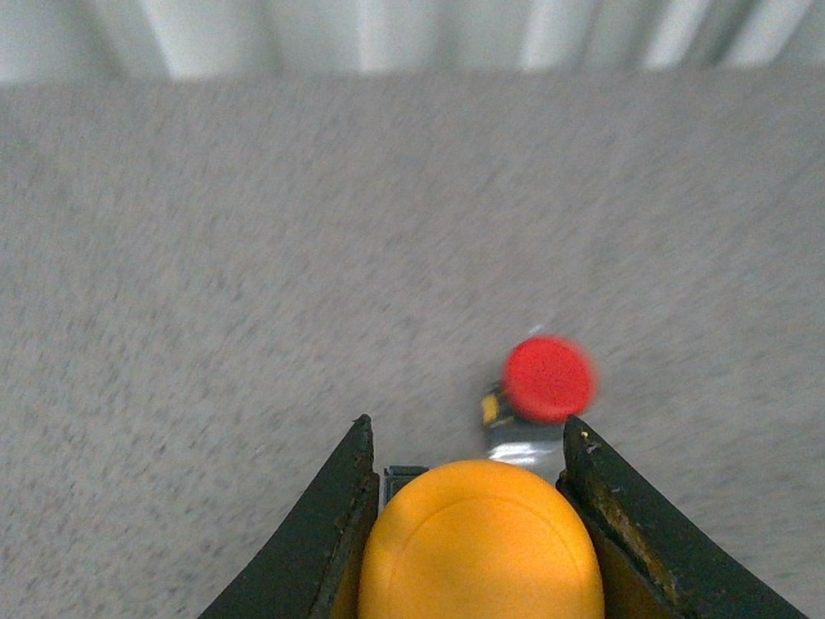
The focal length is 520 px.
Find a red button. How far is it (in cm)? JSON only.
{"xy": [547, 383], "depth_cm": 20.9}
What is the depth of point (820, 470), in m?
0.265
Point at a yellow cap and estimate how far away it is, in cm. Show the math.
Location: (480, 540)
Endpoints: (369, 539), (589, 539)
Size in the image = 589 − 369 = 220 px
Actual size ≈ 3.3 cm
Distance = focal length × actual size / size in the image = 520 × 3.3 / 220 = 7.8 cm
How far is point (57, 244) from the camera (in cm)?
33.1
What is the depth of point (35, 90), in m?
0.413
